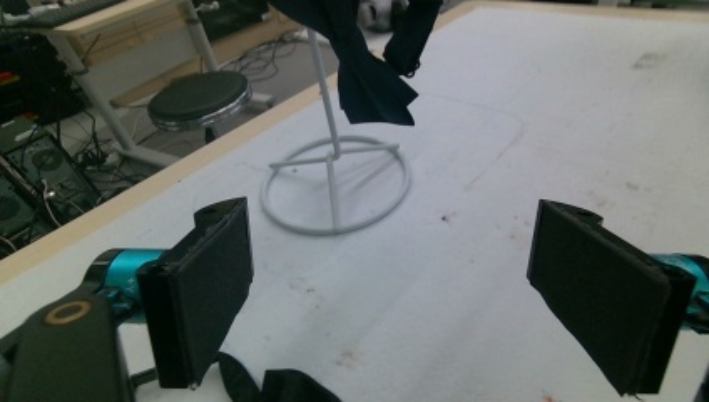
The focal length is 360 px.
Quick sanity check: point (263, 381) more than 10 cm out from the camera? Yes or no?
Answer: yes
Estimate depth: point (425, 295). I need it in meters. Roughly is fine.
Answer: about 0.23 m
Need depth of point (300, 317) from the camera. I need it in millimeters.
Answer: about 235 mm
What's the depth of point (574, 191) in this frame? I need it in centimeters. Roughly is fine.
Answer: about 28 cm
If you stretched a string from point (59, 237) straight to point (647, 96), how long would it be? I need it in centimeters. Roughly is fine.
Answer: about 61 cm
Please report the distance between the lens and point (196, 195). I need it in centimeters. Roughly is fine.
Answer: about 35 cm
